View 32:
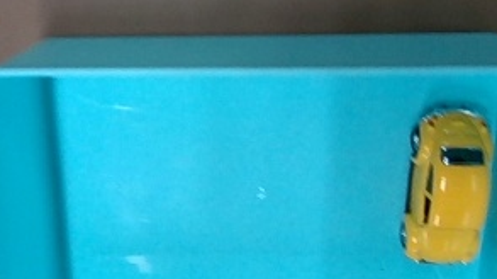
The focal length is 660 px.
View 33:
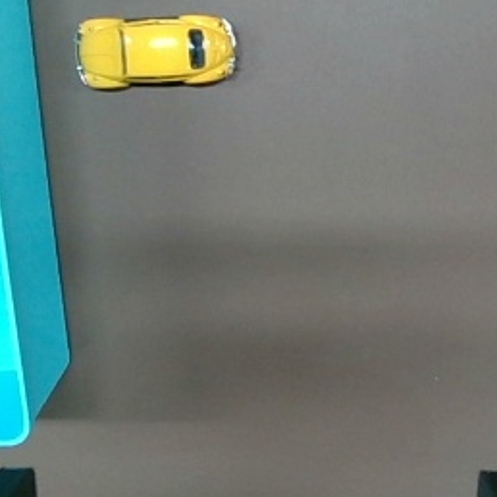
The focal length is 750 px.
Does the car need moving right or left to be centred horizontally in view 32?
left
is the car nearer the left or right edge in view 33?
left
